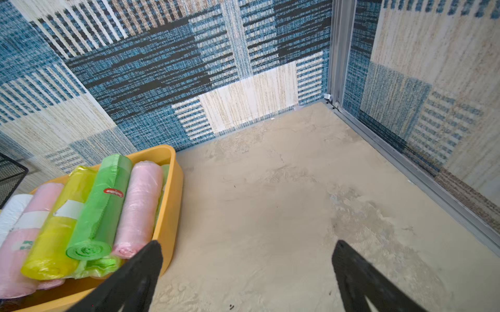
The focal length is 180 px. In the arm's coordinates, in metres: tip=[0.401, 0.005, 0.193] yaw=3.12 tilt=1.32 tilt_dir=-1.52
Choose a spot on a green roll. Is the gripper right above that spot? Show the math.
Green roll: pixel (92, 237)
Going straight down, the gripper lands: below the picture
Gap right in the picture ≈ -0.200 m
Gap up in the picture ≈ 0.054 m
Picture right, in the arm's axes = (cos(yaw), sin(yaw)) = (cos(3.12), sin(3.12)) = (-1.000, 0.022)
Picture up, in the arm's axes = (-sin(yaw), cos(yaw)) = (-0.022, -1.000)
Move = gap right × picture right + gap up × picture up = -0.200 × (-1.000, 0.022) + 0.054 × (-0.022, -1.000) = (0.199, -0.058) m
New position = tip + move = (0.401, 0.005) + (0.199, -0.058) = (0.600, -0.053) m
Length of the move = √(0.199² + (-0.058)²) = 0.207 m
Lined up (within 0.02 m)? 0.207 ≥ 0.02, so no
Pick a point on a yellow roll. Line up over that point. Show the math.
Yellow roll: pixel (47, 263)
Going straight down, the gripper lands: below the picture
Gap right in the picture ≈ -0.247 m
Gap up in the picture ≈ 0.033 m
Picture right, in the arm's axes = (cos(yaw), sin(yaw)) = (cos(3.12), sin(3.12)) = (-1.000, 0.022)
Picture up, in the arm's axes = (-sin(yaw), cos(yaw)) = (-0.022, -1.000)
Move = gap right × picture right + gap up × picture up = -0.247 × (-1.000, 0.022) + 0.033 × (-0.022, -1.000) = (0.246, -0.038) m
New position = tip + move = (0.401, 0.005) + (0.246, -0.038) = (0.647, -0.033) m
Length of the move = √(0.246² + (-0.038)²) = 0.249 m
Lined up to begin with (within 0.02 m)? 0.249 ≥ 0.02, so no
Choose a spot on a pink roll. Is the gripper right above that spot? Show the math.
Pink roll: pixel (134, 231)
Going straight down, the gripper lands: below the picture
Gap right in the picture ≈ -0.179 m
Gap up in the picture ≈ 0.074 m
Picture right, in the arm's axes = (cos(yaw), sin(yaw)) = (cos(3.12), sin(3.12)) = (-1.000, 0.022)
Picture up, in the arm's axes = (-sin(yaw), cos(yaw)) = (-0.022, -1.000)
Move = gap right × picture right + gap up × picture up = -0.179 × (-1.000, 0.022) + 0.074 × (-0.022, -1.000) = (0.177, -0.078) m
New position = tip + move = (0.401, 0.005) + (0.177, -0.078) = (0.578, -0.073) m
Length of the move = √(0.177² + (-0.078)²) = 0.193 m
Lined up (within 0.02 m)? 0.193 ≥ 0.02, so no
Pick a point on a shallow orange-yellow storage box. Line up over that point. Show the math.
Shallow orange-yellow storage box: pixel (60, 301)
Going straight down, the gripper lands: below the picture
Gap right in the picture ≈ -0.263 m
Gap up in the picture ≈ 0.009 m
Picture right, in the arm's axes = (cos(yaw), sin(yaw)) = (cos(3.12), sin(3.12)) = (-1.000, 0.022)
Picture up, in the arm's axes = (-sin(yaw), cos(yaw)) = (-0.022, -1.000)
Move = gap right × picture right + gap up × picture up = -0.263 × (-1.000, 0.022) + 0.009 × (-0.022, -1.000) = (0.263, -0.015) m
New position = tip + move = (0.401, 0.005) + (0.263, -0.015) = (0.664, -0.010) m
Length of the move = √(0.263² + (-0.015)²) = 0.263 m
Lined up to begin with (within 0.02 m)? 0.263 ≥ 0.02, so no
